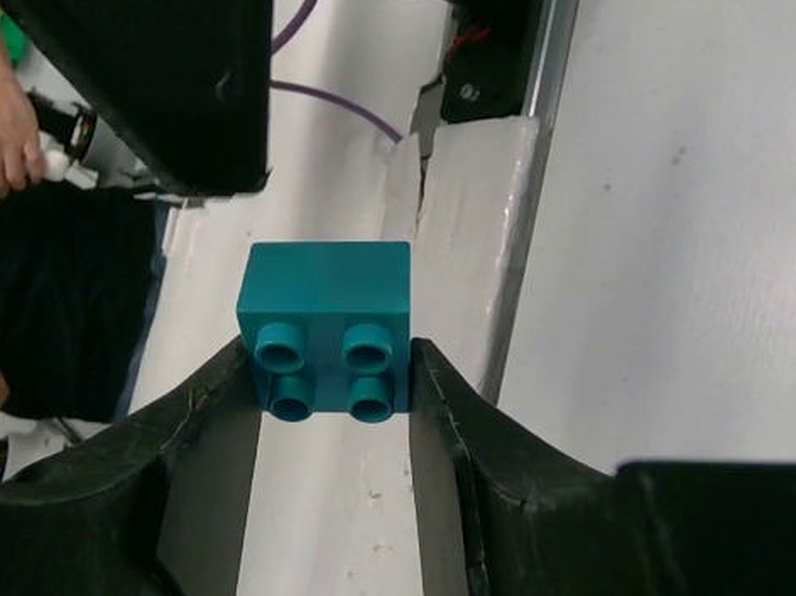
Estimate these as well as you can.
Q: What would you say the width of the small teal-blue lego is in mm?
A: 31 mm.
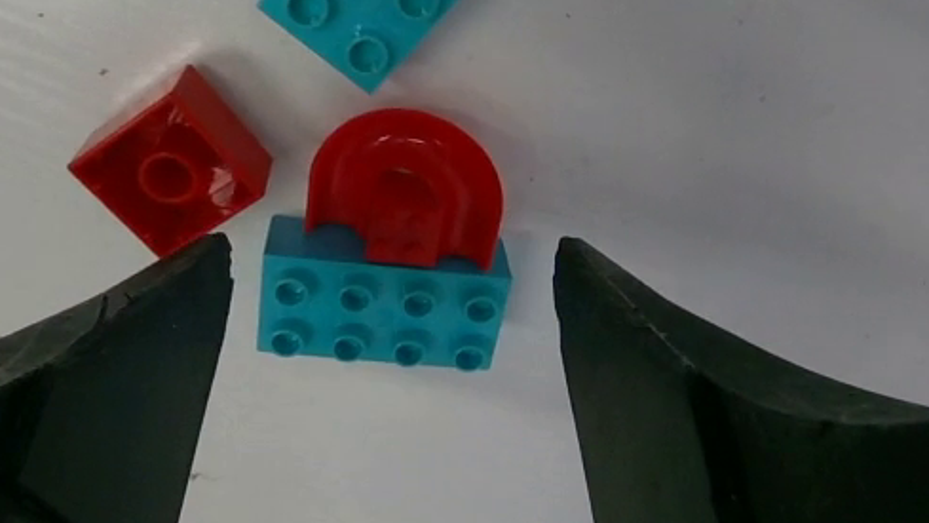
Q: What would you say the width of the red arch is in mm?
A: 48 mm.
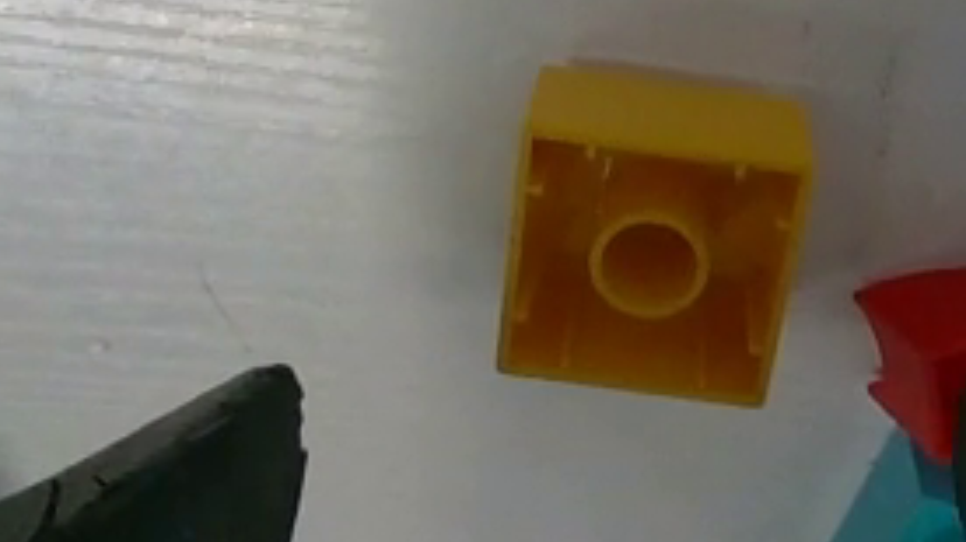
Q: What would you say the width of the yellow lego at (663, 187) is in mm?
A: 31 mm.
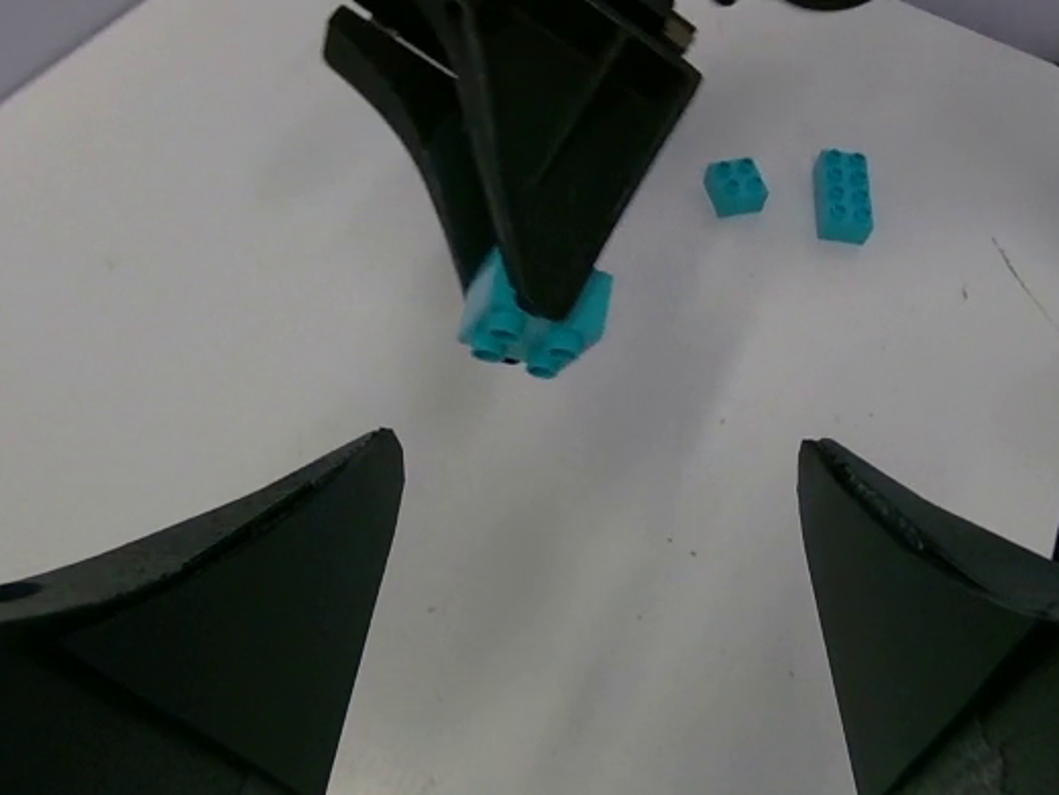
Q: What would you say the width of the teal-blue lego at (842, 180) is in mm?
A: 37 mm.
